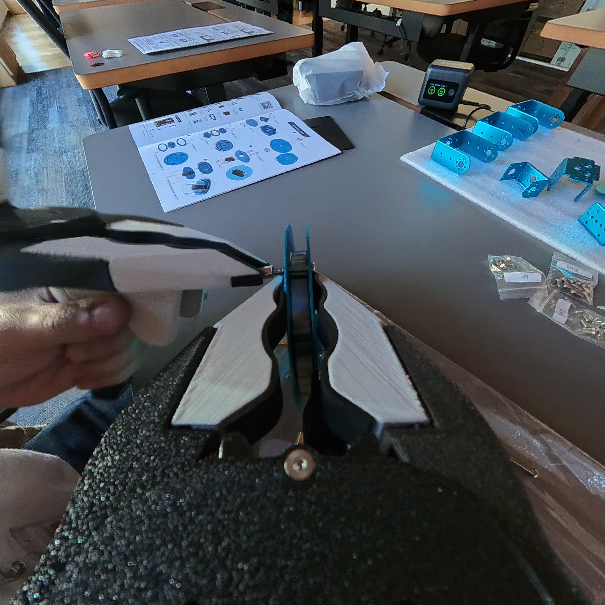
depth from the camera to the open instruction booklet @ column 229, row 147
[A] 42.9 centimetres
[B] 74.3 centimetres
[A]
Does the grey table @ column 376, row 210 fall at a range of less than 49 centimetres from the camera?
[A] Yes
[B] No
[A]
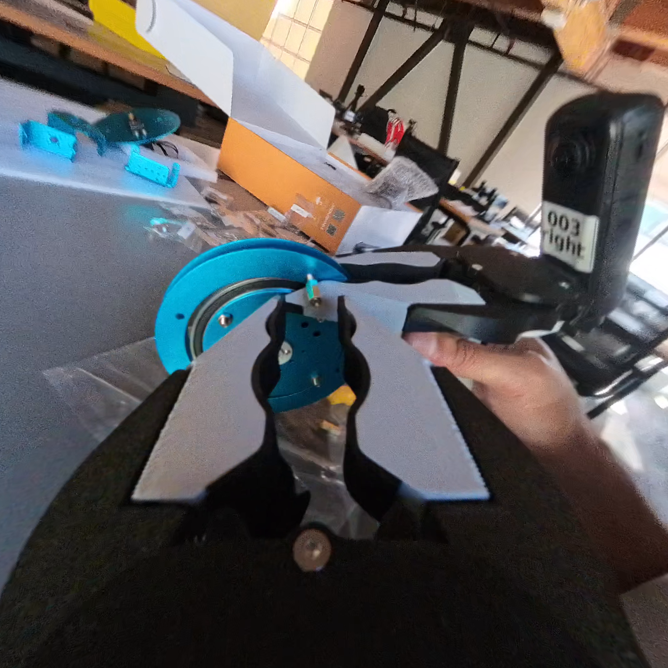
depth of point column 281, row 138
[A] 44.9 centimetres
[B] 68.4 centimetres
[B]
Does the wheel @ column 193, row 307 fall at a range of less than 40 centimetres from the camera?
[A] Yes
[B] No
[A]
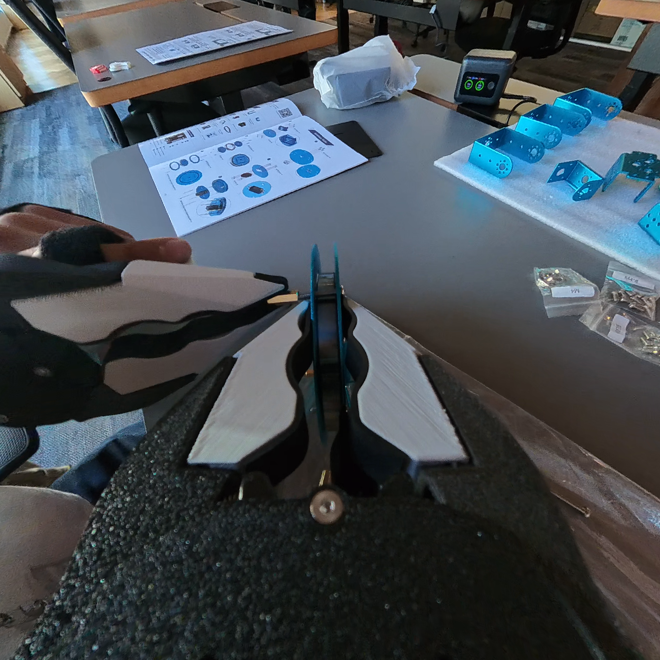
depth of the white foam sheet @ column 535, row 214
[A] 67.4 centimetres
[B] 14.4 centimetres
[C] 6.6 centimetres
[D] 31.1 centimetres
[D]
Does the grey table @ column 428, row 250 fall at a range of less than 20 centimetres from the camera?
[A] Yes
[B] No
[B]
